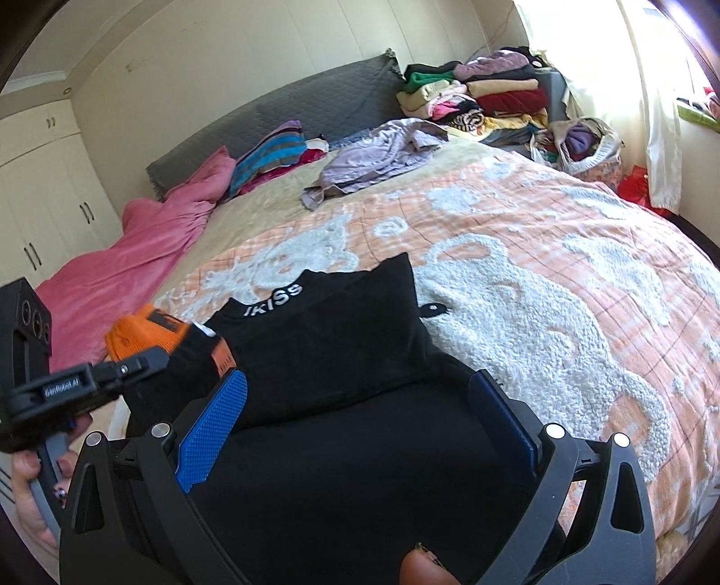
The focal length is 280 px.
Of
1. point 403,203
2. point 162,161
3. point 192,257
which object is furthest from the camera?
point 162,161

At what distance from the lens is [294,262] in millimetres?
475

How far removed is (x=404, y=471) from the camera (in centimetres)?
14.5

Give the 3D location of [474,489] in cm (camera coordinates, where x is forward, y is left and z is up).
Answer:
(12.3, -7.0, -11.6)

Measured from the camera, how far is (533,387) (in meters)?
0.167

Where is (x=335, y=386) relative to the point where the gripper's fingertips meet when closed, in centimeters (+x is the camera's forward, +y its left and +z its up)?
(10.5, 2.1, -4.4)

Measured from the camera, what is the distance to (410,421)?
182 mm

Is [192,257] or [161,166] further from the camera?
[161,166]

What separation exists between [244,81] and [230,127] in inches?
17.48

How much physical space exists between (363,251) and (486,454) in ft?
1.130

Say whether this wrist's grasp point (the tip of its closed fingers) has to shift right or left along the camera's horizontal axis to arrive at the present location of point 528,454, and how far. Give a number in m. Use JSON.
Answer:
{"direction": "right", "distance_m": 0.047}

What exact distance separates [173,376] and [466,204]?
18.70 inches

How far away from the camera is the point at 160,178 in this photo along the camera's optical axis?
1.711m

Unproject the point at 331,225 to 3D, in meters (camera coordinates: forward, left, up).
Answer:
(0.529, 0.052, 0.136)

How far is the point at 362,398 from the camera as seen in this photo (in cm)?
21.6

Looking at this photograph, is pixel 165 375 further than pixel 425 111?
No

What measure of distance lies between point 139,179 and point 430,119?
8.223 ft

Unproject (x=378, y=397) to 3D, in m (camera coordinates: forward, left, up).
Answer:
(0.213, -0.016, -0.083)

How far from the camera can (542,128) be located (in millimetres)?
1157

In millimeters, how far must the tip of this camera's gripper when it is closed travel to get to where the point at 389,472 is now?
80

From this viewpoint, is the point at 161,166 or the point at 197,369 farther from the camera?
the point at 161,166

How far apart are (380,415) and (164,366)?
16.7cm

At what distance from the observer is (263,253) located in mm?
561

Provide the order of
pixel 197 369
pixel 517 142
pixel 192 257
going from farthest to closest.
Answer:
pixel 517 142
pixel 192 257
pixel 197 369

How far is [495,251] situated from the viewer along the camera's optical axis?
1.011ft

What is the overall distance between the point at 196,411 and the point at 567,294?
0.299 m

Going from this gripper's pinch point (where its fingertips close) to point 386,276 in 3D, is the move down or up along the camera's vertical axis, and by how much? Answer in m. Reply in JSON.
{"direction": "up", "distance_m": 0.057}
